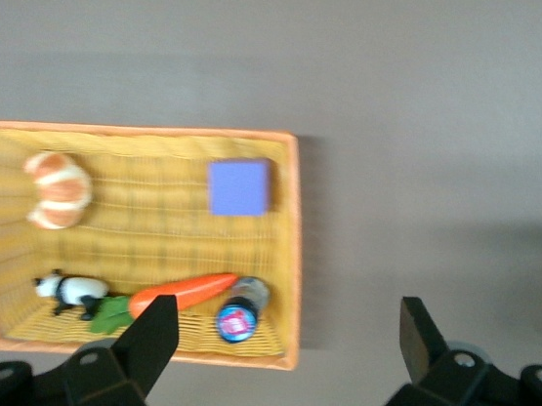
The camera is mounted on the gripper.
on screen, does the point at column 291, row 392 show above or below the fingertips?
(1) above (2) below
(2) below
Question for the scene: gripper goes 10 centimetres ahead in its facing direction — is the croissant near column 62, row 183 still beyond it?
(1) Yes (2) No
(1) Yes
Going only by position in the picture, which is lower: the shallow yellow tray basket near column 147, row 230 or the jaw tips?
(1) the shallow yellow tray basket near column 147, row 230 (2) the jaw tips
(2) the jaw tips
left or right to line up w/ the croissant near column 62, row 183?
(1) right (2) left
(2) left
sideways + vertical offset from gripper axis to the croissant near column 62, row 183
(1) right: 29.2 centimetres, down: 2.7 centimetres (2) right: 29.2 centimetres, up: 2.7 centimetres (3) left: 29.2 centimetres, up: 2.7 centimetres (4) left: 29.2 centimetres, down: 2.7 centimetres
(3) left: 29.2 centimetres, up: 2.7 centimetres
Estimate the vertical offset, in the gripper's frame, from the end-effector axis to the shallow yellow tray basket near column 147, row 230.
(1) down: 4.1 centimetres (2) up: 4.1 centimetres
(1) down: 4.1 centimetres
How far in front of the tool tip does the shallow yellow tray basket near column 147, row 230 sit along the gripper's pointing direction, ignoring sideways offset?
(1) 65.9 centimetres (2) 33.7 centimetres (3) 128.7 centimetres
(2) 33.7 centimetres
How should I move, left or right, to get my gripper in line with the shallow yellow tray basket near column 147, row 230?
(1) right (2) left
(2) left
